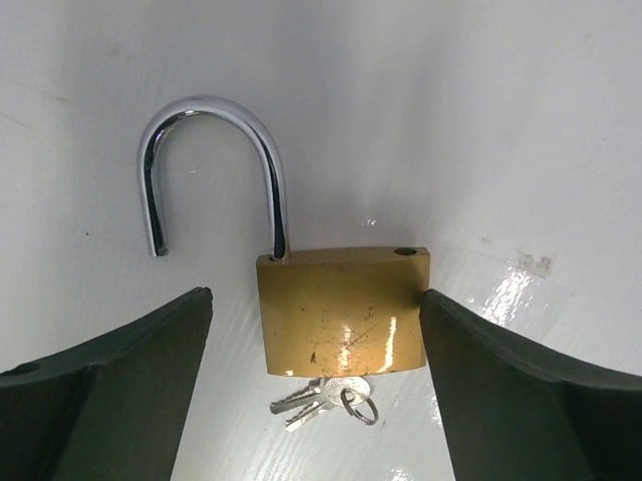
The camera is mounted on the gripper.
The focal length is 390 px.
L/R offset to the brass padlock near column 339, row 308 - Right by 10 millimeters
